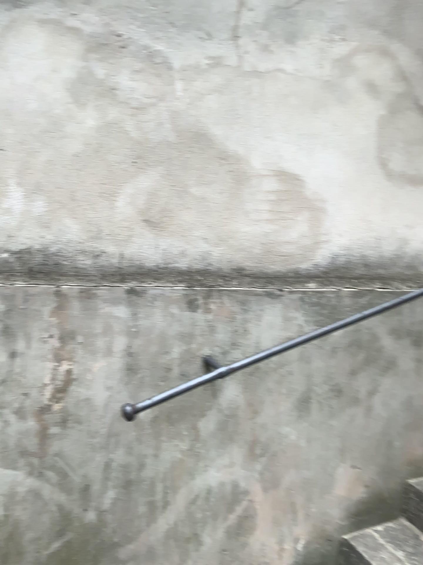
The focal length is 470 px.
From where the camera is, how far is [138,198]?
61.1 inches

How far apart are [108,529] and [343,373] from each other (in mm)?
999

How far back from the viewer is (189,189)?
162 centimetres

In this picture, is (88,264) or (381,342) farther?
(381,342)

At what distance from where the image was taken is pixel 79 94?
1.47 meters

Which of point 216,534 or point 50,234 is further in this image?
point 216,534

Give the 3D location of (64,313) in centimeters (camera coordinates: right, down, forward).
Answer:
(-45, 11, 144)

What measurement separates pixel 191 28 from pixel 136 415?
131cm

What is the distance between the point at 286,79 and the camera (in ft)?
5.70

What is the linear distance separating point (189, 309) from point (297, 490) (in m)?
0.81

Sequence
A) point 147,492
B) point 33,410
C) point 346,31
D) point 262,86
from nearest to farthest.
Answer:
point 33,410
point 147,492
point 262,86
point 346,31

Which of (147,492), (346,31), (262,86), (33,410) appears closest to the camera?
(33,410)

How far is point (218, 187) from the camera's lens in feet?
5.43

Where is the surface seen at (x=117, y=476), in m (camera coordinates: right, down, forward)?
(-0.30, 0.65, 1.51)

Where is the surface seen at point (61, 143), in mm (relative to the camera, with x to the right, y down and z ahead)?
(-463, -412, 1455)

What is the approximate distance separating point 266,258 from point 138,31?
0.87 m

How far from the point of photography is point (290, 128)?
1.75 m

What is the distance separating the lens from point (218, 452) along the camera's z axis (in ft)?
5.38

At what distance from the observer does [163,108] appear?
1.57 m

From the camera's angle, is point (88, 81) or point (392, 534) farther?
point (392, 534)

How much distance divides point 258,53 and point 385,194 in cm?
76

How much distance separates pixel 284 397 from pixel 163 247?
708 millimetres

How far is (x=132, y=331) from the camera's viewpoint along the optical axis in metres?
1.51
